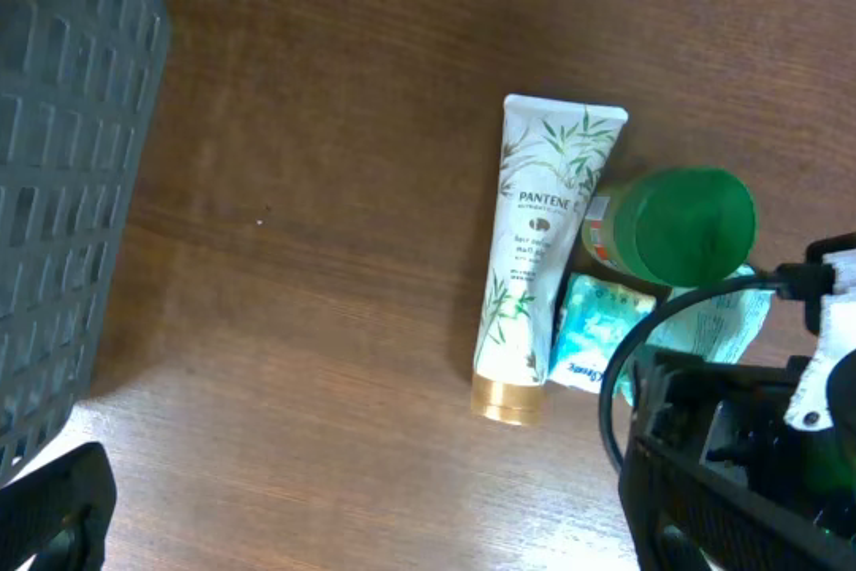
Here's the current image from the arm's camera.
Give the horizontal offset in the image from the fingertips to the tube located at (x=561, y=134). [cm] Estimate: 12.1 cm to the right.
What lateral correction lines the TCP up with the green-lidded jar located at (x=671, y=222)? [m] About 0.161 m to the right, I think.
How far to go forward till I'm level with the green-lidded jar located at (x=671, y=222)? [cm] Roughly 19.1 cm ahead of the tips.
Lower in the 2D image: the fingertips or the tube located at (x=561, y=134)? In the 2D image, the fingertips appear lower than the tube located at (x=561, y=134).
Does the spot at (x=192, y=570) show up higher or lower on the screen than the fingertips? In the 2D image, the spot at (x=192, y=570) appears lower than the fingertips.
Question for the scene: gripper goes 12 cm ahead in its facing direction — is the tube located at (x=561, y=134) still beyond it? yes
